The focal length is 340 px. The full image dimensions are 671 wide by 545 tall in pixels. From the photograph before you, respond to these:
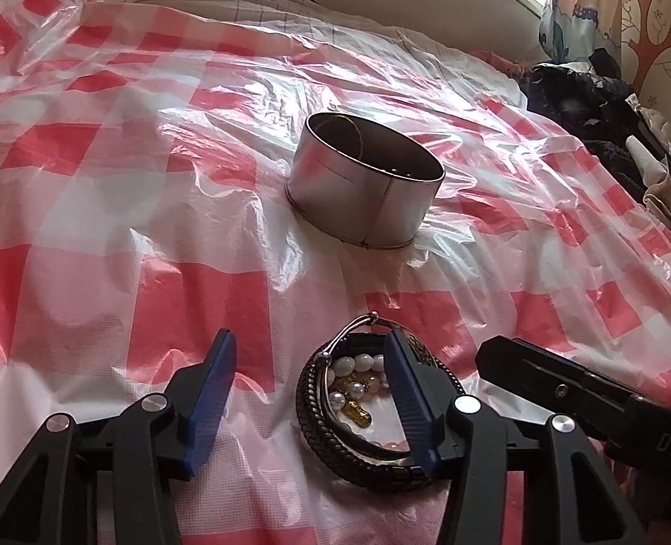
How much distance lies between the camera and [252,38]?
1.349ft

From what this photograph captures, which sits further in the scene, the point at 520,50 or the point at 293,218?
the point at 520,50

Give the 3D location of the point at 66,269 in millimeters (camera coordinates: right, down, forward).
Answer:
(-109, 1, 109)

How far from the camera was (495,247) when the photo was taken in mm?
238

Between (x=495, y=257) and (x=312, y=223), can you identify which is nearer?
(x=312, y=223)

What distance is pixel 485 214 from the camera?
26.3 centimetres

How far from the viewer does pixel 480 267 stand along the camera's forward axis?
8.55 inches

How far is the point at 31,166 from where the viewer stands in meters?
0.129

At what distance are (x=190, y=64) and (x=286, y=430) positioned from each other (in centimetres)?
35.2

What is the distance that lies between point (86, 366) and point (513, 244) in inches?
10.88

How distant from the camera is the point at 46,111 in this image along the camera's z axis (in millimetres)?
159

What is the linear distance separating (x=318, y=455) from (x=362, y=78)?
51.9 cm

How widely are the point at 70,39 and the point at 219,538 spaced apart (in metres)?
0.554

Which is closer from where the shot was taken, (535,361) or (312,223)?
(535,361)

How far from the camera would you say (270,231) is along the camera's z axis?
17.0 cm

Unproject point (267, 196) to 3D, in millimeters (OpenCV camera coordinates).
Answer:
(-39, -44, 193)

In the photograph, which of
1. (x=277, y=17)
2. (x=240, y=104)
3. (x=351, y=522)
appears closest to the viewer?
(x=351, y=522)

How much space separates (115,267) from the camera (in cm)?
11.7

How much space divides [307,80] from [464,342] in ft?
1.179

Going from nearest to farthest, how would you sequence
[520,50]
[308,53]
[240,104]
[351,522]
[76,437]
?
[76,437]
[351,522]
[240,104]
[308,53]
[520,50]

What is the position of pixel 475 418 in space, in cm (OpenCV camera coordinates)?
(3.4, 3.5, 7.3)

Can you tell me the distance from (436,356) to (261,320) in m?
0.087

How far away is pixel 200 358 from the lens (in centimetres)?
11.4
